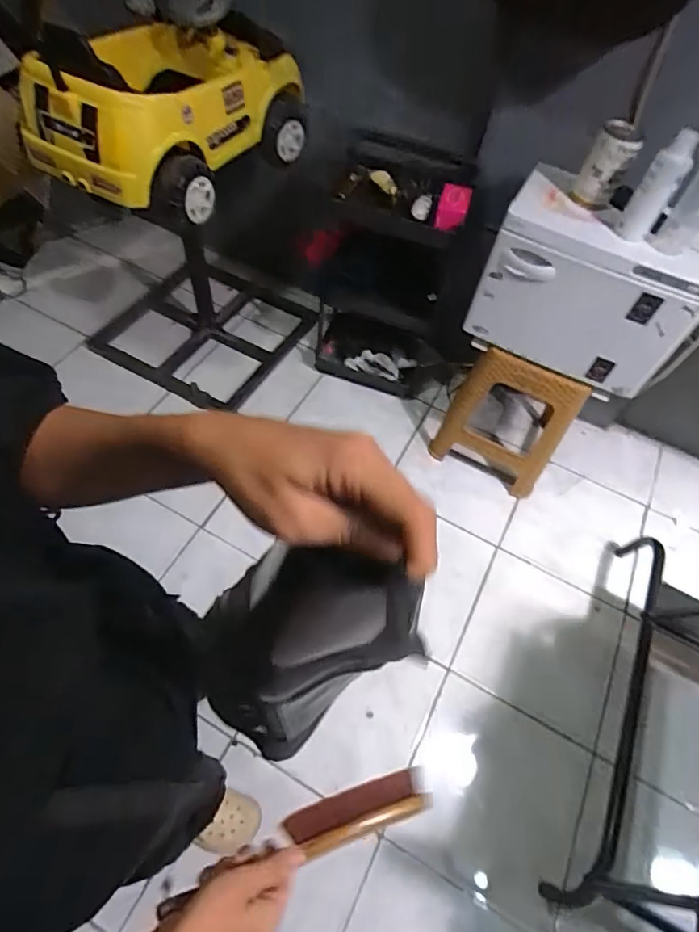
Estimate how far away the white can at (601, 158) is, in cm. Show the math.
Edge pixels: (631, 123), (582, 206)
Physical size: about 21.2 cm
Size in the image = sqrt((631 - 582)^2 + (206 - 123)^2) = 96 px
Focal length: about 480 px
Depth = focal length * physical size / size in the image = 480 * 21.2 / 96 = 106.0 cm
